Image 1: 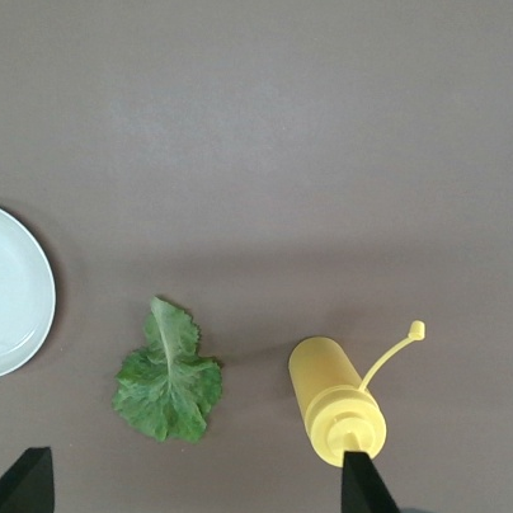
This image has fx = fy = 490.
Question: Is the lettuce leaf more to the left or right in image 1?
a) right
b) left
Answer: b) left

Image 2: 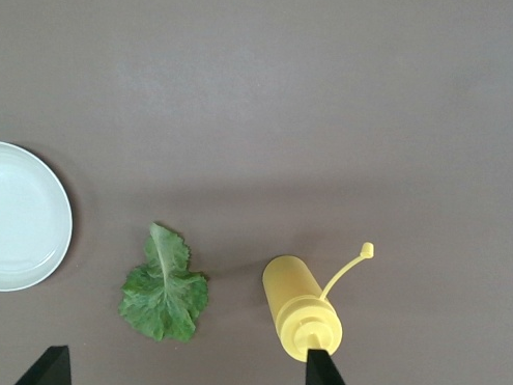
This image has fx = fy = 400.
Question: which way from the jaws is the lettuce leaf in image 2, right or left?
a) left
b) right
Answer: a) left

